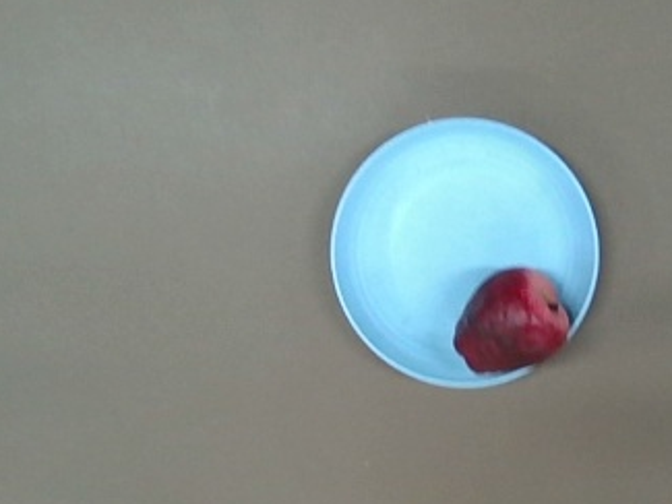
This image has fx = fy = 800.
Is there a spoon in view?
No, there isn't.
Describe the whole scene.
A round, light blue plate sits on a plain grey-brown surface, seen from above. A dark red object that looks like an apple lies near the plate's lower right rim. The rest of the surface is empty.
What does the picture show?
A dark red, apple-like object rests on a light blue plate on a plain grey-brown surface.
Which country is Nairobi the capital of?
Nairobi is the capital of Kenya.
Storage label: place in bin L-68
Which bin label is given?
The label given is L-68.
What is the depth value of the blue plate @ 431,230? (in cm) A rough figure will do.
61 cm
